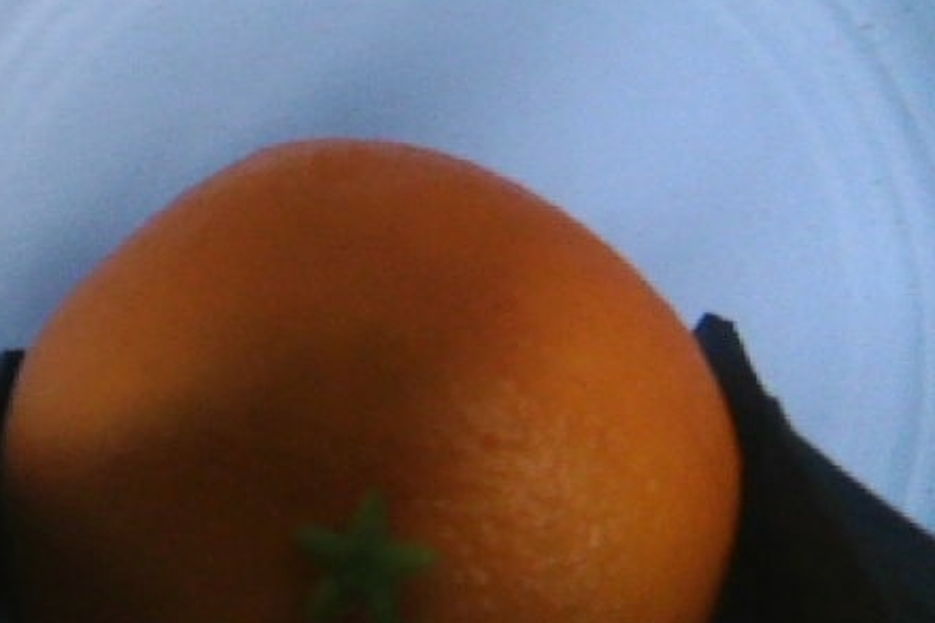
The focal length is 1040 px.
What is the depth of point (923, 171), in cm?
19.1
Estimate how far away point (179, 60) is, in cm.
19.8
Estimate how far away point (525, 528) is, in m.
0.079
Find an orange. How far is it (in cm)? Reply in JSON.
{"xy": [362, 356], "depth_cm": 8.2}
